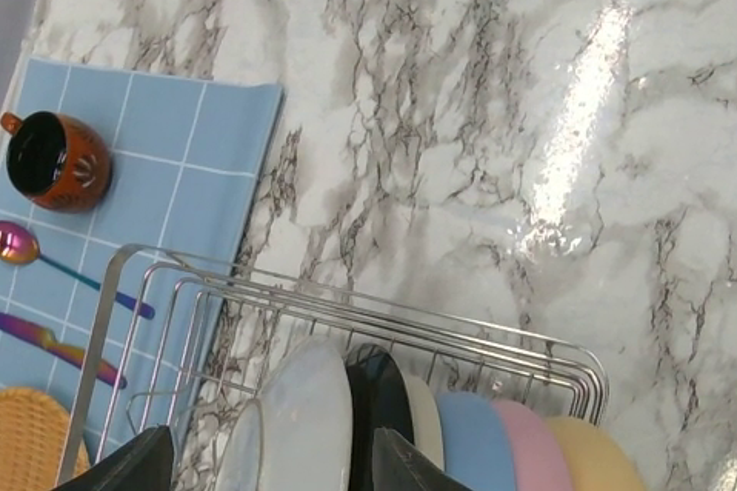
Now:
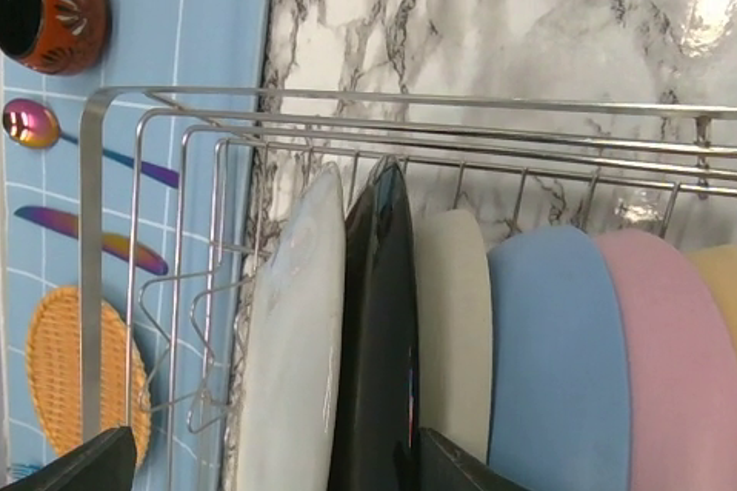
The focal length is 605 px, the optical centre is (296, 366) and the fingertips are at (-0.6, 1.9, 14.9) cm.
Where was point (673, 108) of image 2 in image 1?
[533, 334]
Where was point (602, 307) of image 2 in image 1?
[500, 444]
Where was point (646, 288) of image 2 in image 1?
[523, 436]
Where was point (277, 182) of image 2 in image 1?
[240, 328]
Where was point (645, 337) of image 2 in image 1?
[524, 464]
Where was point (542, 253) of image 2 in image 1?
[463, 410]
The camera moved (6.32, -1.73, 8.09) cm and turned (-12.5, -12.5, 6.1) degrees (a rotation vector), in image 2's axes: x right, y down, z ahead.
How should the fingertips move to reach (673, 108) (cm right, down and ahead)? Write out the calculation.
Match in image 1: (533, 334)
Lens distortion: too large to triangulate
Depth ≈ 24.3 cm
Right of the camera ≈ 15.4 cm
Down from the camera ≈ -10.5 cm
Offset = (right, down, depth) - fingertips = (15.4, -10.5, 24.3) - (-0.6, 1.9, 14.9) = (16.0, -12.4, 9.4) cm
Is that point where the fingertips would close? no
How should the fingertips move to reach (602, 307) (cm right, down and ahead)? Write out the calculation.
Match in image 1: (500, 444)
Lens distortion: small
Corrected for the turn = (500, 444) rotated by (12.5, 12.5, -6.1) degrees = (662, 280)
Parallax in x = 662 - 602 = 60 px
Pixels from centre = 662 - 296 = 366 px
Depth = (focal length × move right - pixels from centre × move ahead) / parallax = (605 × 6.32 - 366 × 8.09) / 60 = (3823.6 - 2960.94) / 60 = 862.66 / 60 = 14.4 cm
Right of the camera = (x - centre x) × depth / focal length = (602 - 296) × 14.4 / 605 = 7.3 cm
Down from the camera = (y - centre y) × depth / focal length = (307 - 366) × 14.4 / 605 = -1.4 cm
Offset = (right, down, depth) - fingertips = (7.3, -1.4, 14.4) - (-0.6, 1.9, 14.9) = (7.9, -3.3, -0.5) cm
Is that point where the fingertips would close? no
